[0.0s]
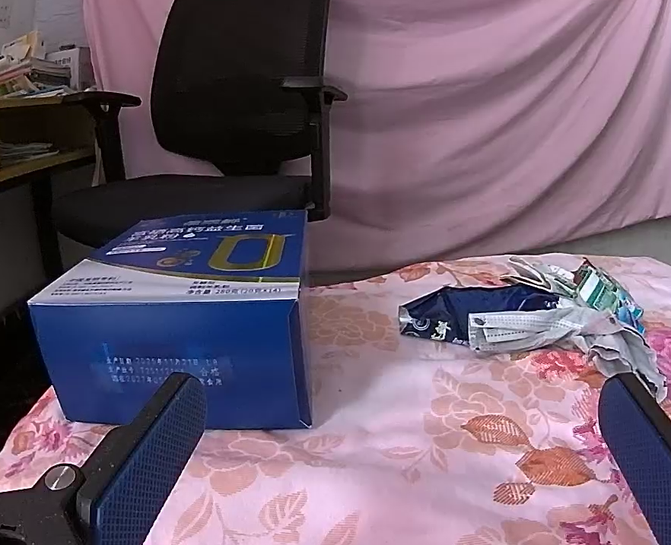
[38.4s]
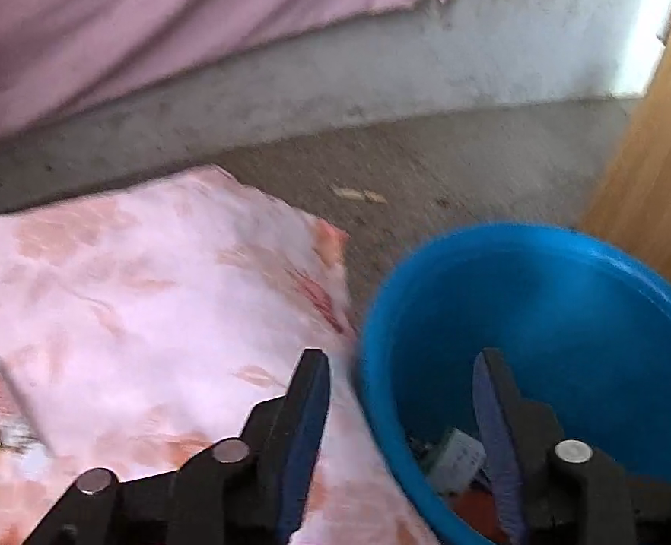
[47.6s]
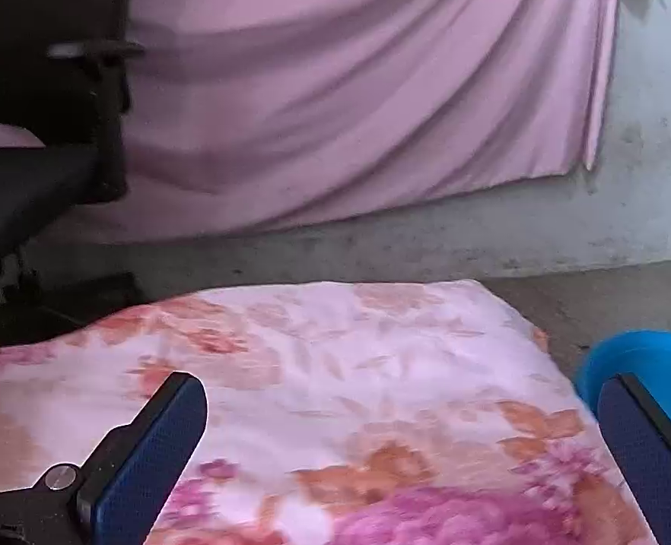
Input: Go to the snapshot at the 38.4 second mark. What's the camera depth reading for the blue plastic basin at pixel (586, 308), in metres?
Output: 0.333 m
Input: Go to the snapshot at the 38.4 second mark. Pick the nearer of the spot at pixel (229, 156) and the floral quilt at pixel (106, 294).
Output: The floral quilt at pixel (106, 294)
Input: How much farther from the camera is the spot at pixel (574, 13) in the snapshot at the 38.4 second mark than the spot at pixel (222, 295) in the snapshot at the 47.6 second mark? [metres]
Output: 0.916 m
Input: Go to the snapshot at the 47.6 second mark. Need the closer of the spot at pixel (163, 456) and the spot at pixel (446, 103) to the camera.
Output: The spot at pixel (163, 456)
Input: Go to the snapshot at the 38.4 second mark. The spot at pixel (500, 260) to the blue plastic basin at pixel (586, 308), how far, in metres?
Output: 0.089 m
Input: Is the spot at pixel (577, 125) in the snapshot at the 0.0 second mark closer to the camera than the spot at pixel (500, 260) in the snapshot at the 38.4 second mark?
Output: No
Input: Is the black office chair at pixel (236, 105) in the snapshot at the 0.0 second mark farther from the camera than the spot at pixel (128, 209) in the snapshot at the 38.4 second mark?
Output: Yes
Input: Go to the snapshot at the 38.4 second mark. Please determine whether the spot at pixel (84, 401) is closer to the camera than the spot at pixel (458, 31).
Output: Yes
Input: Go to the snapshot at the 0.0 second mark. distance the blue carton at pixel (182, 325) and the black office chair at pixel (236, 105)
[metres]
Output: 0.888 m
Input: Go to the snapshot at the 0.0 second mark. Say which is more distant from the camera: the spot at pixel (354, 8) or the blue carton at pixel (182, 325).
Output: The spot at pixel (354, 8)
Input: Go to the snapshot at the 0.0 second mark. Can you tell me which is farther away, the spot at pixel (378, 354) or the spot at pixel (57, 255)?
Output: The spot at pixel (57, 255)
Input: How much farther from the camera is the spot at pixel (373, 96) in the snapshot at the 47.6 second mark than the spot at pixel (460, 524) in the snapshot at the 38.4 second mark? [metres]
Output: 0.845 m
